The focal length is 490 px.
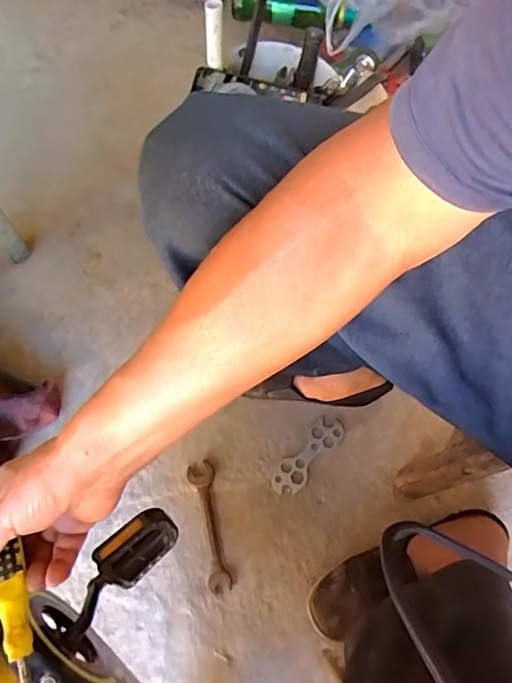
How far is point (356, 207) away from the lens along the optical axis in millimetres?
229

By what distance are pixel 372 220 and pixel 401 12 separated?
0.813m

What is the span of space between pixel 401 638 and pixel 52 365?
543mm

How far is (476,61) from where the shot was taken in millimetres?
180

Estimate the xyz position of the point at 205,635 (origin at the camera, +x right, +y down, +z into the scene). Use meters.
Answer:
(-0.062, 0.361, 0.600)

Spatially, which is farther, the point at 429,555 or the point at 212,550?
the point at 212,550

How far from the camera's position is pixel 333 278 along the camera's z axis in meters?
0.247

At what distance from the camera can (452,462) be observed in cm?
56.1

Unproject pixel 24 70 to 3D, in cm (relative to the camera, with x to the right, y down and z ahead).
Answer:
(-40.2, -47.0, 84.8)

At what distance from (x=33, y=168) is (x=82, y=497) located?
662mm

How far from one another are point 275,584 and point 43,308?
0.500 metres

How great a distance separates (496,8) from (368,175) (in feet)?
0.240

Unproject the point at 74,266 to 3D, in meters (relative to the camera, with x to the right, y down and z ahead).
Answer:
(-0.278, -0.114, 0.747)

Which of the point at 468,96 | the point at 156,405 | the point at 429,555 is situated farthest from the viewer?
the point at 429,555

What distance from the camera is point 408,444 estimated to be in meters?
0.686

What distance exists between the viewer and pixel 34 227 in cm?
75.4

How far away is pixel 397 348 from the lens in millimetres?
343

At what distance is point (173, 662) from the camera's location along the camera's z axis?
59.3 cm

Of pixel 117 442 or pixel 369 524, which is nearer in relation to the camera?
pixel 117 442

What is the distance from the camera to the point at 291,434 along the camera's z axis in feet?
2.246

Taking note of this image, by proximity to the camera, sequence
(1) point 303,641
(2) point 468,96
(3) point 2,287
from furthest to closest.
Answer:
1. (3) point 2,287
2. (1) point 303,641
3. (2) point 468,96

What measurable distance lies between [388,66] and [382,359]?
0.753 metres
